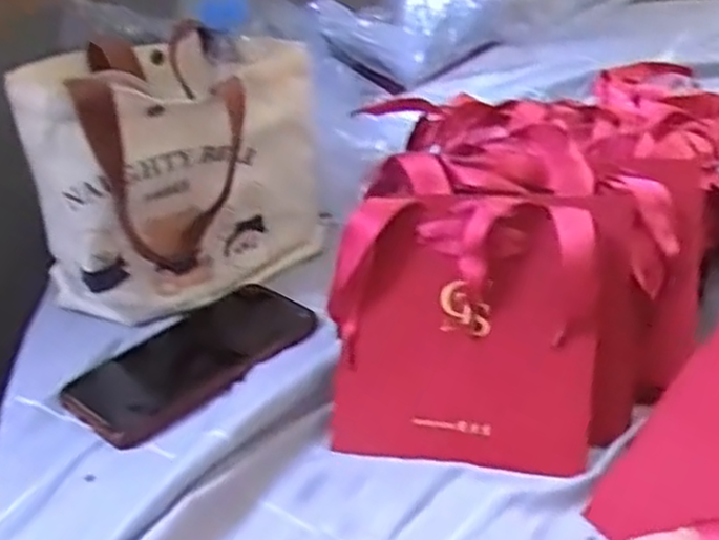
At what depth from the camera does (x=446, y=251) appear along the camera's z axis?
0.462m

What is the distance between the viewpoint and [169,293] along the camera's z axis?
23.46 inches

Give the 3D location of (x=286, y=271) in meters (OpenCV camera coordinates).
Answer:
(-0.057, 0.002, 0.638)

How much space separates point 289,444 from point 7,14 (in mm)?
748

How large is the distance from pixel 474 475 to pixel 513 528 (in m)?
0.039

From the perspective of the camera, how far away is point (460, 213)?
484 mm

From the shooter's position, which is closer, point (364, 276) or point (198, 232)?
point (364, 276)

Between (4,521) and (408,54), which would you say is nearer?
(4,521)

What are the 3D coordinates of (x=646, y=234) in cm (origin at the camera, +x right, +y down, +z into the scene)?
(16.4, -2.0, 47.7)

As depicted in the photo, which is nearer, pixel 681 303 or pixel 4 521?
pixel 4 521

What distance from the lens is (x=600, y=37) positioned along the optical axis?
3.495 ft

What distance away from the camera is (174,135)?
1.854 feet

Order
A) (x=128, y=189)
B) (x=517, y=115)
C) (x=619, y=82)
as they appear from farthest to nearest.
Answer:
(x=619, y=82) → (x=517, y=115) → (x=128, y=189)

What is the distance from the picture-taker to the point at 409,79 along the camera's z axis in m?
0.953

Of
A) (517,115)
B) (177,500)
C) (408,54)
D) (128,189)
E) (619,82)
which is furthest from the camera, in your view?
(408,54)

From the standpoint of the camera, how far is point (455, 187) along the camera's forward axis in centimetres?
50.8

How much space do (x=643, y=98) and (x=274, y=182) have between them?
377 millimetres

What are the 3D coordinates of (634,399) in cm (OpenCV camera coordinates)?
(15.3, 7.2, 45.6)

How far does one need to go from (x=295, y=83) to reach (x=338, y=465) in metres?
0.301

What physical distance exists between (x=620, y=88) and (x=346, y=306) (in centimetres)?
44.6

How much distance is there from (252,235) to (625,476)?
326 mm

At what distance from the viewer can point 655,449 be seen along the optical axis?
417 mm

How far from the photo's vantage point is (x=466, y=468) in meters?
0.435
